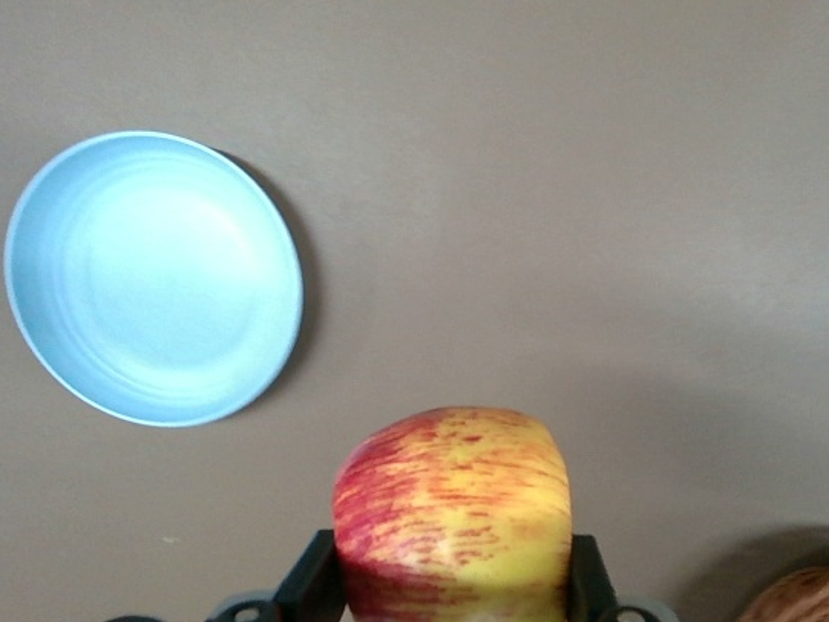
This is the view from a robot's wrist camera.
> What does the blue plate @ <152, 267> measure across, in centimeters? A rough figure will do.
About 20 centimeters, judging by the image.
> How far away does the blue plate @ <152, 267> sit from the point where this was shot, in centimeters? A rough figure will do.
41 centimeters.
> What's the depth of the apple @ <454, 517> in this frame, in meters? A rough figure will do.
Roughly 0.13 meters from the viewpoint.
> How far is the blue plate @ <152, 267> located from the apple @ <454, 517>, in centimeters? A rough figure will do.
About 38 centimeters, straight-line.
